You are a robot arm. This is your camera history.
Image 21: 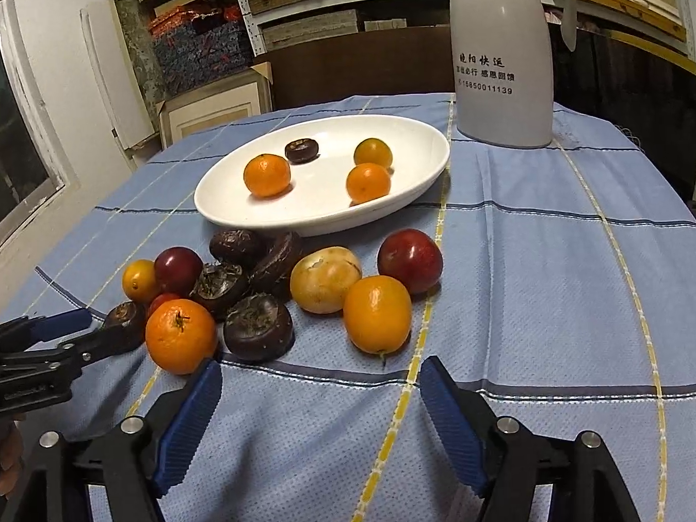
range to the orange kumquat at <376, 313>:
150 mm.
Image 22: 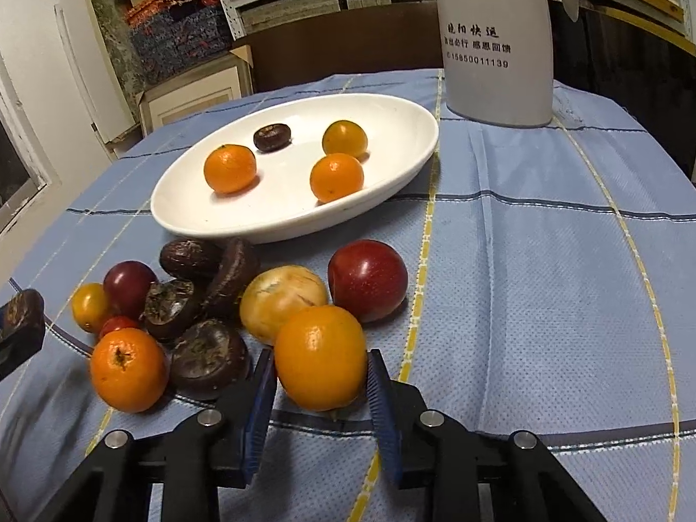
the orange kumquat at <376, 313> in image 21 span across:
35 mm.
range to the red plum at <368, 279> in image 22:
134 mm.
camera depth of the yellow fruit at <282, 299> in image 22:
138 mm.
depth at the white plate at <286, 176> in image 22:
265 mm.
